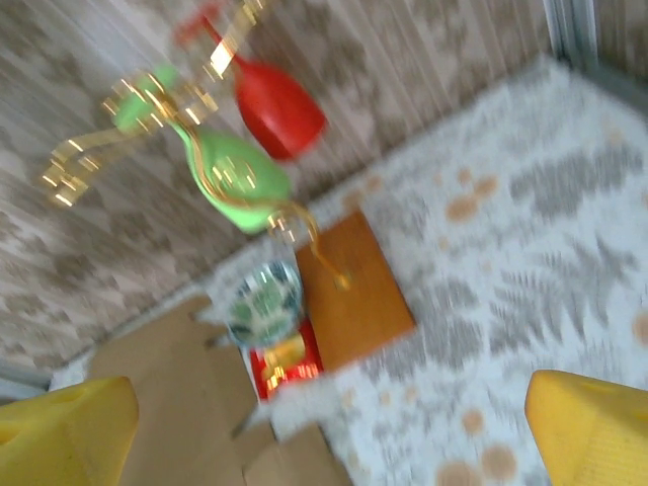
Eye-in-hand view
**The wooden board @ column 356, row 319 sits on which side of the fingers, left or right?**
Right

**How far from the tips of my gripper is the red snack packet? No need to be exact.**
414 millimeters

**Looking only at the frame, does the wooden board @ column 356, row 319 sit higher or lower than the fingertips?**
Higher

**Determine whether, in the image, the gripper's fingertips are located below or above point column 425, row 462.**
Above

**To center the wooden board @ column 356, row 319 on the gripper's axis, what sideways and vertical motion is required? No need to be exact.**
Right 37 millimeters, down 213 millimeters

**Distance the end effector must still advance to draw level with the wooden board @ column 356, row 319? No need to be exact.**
323 millimeters

